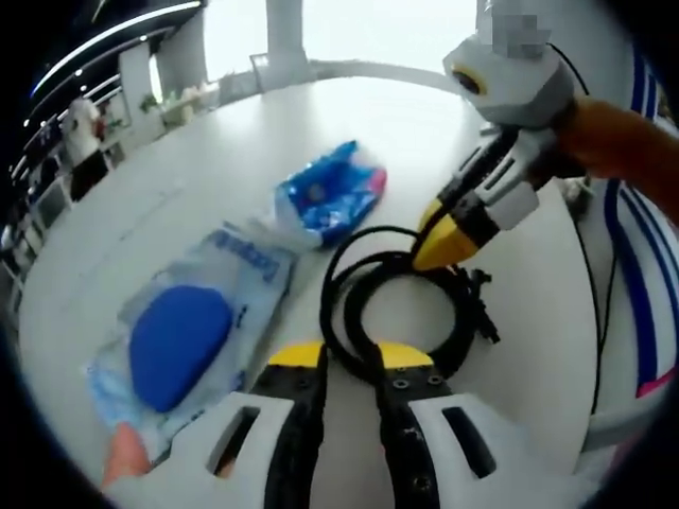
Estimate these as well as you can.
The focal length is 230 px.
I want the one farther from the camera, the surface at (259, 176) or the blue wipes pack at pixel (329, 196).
the surface at (259, 176)
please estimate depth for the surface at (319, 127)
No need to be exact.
around 0.41 m
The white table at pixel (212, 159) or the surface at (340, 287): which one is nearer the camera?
the surface at (340, 287)
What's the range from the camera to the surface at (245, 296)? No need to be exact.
around 0.14 m
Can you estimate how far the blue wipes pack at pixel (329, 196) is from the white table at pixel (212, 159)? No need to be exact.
around 0.27 m
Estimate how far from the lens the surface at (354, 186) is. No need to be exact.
around 0.23 m
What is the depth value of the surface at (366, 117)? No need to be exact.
around 0.47 m
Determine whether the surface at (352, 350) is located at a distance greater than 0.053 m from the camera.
yep
